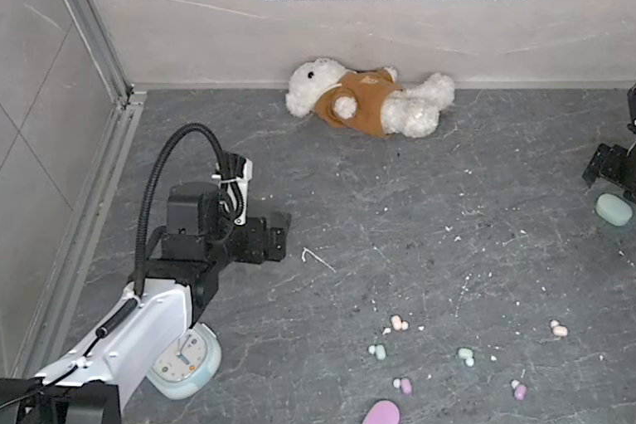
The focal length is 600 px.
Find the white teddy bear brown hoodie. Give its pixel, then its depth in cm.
(372, 99), 109.2 cm
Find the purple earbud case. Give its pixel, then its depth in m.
(381, 421), 0.808 m
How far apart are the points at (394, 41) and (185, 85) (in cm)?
44.5
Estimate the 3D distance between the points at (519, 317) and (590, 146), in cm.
38.8
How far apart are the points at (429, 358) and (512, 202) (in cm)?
31.9
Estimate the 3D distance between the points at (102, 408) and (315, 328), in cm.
50.1
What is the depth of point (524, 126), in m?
1.173
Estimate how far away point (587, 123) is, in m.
1.179
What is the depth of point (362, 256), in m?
0.988
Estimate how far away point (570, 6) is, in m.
1.120
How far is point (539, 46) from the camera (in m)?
1.199
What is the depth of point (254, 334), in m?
0.906
